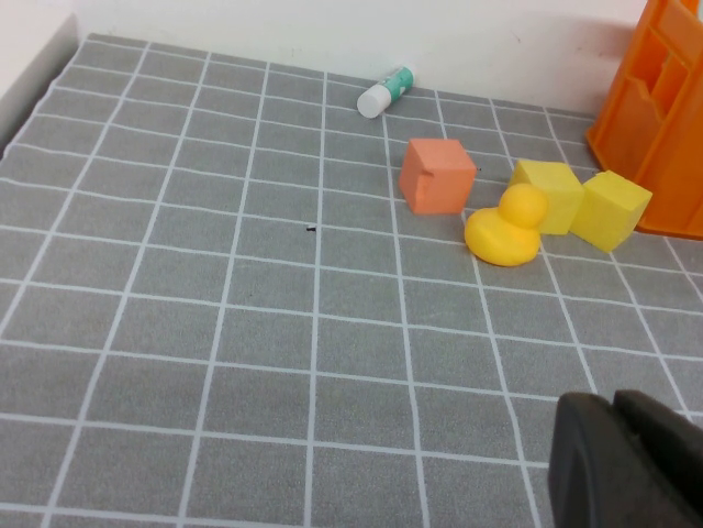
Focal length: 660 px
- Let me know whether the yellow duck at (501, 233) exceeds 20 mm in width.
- Yes
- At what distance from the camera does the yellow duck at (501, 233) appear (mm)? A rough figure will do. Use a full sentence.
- The yellow duck at (501, 233) lies at roughly 420 mm from the camera.
